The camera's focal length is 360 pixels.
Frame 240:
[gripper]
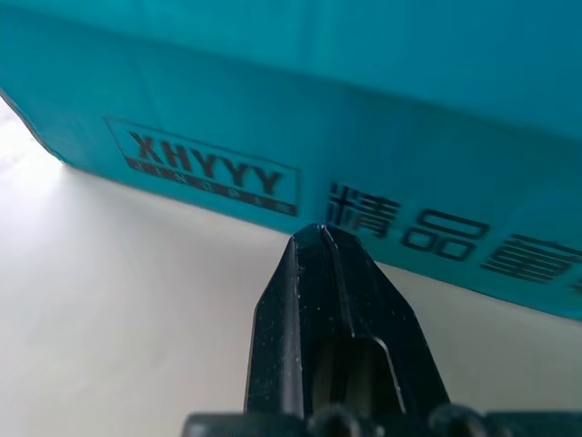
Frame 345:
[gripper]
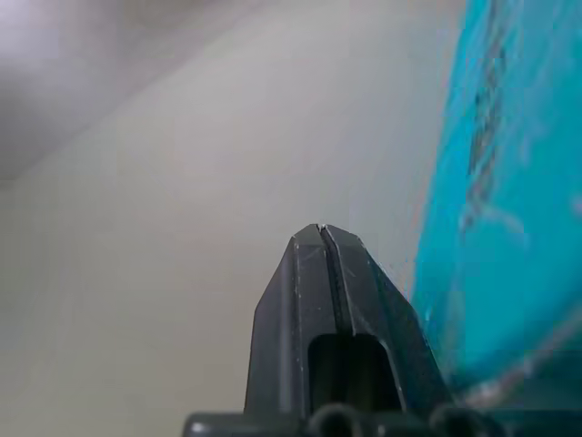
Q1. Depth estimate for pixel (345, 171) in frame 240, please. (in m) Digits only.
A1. 0.084

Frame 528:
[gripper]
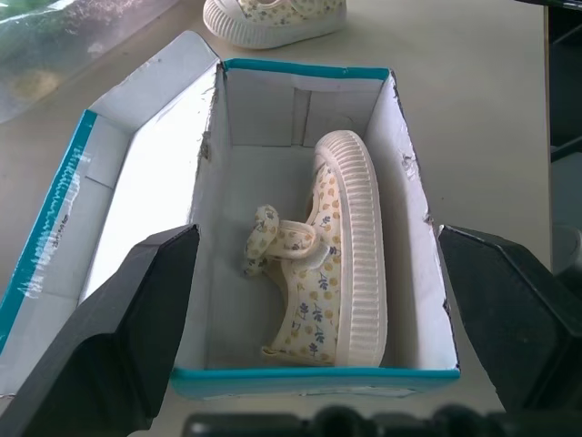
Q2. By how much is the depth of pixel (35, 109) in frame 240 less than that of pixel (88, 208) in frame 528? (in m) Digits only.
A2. 0.117

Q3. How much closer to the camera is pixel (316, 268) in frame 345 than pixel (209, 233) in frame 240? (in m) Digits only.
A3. 0.052

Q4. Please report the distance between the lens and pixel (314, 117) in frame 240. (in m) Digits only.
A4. 0.074

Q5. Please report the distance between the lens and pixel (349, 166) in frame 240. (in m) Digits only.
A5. 0.082

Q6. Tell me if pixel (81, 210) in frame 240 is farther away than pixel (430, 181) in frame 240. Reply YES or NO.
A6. YES

